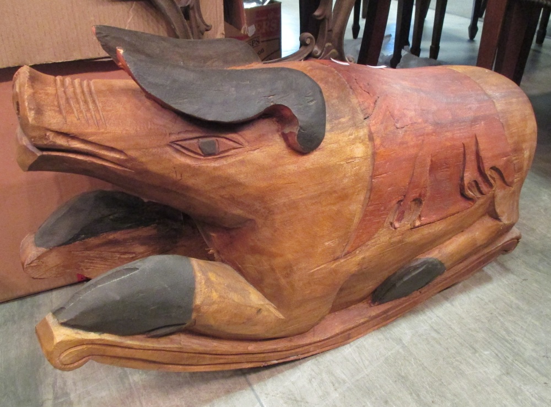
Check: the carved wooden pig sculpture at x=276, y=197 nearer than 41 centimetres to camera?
Nope.

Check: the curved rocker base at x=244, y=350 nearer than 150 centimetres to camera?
Yep.

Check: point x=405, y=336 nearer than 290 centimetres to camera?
Yep.

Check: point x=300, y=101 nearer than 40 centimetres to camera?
Nope.

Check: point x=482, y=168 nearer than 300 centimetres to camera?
Yep.

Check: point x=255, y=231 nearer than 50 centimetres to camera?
Nope.

